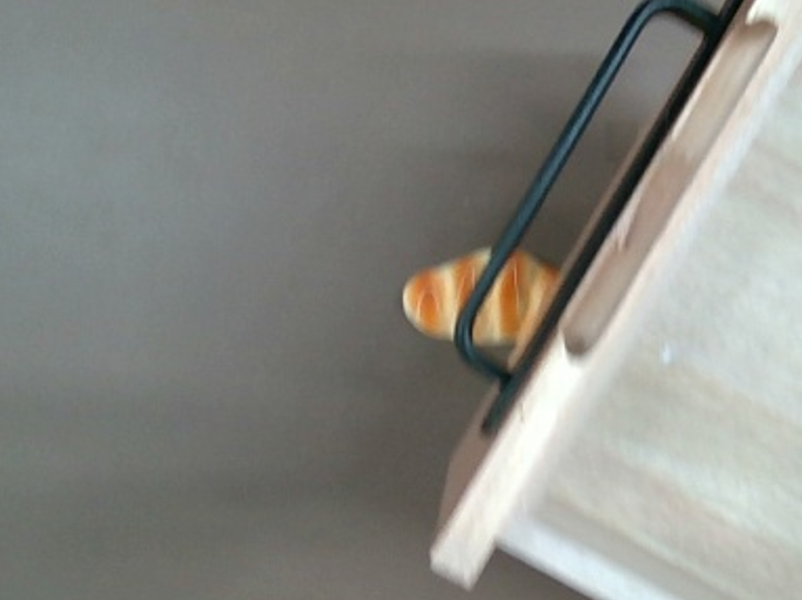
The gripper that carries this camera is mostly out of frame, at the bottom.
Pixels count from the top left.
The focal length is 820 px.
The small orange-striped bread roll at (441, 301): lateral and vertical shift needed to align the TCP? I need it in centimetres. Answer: left: 3.9 centimeters; up: 0.9 centimeters
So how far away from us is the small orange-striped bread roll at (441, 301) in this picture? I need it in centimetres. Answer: 54.2 centimeters
